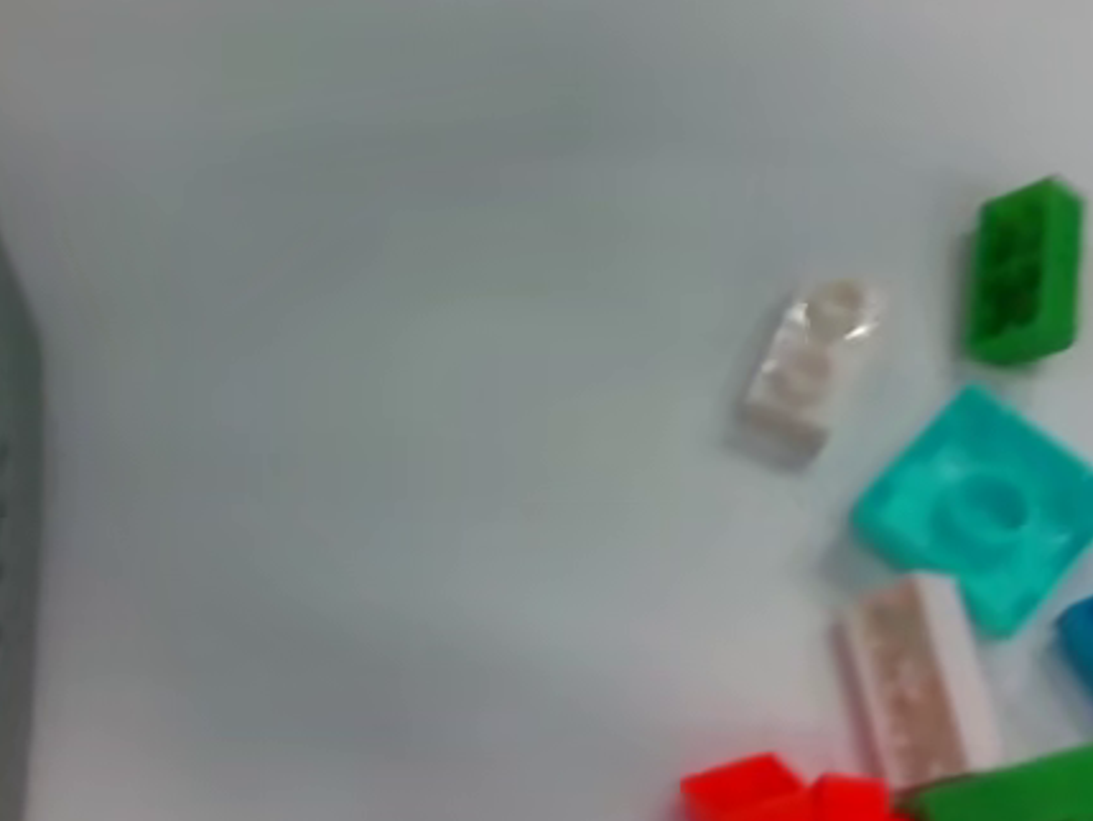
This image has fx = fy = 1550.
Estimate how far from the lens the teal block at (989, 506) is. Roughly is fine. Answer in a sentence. From where the picture was taken, the teal block at (989, 506) is about 10 inches away.
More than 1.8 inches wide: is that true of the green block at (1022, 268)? nope
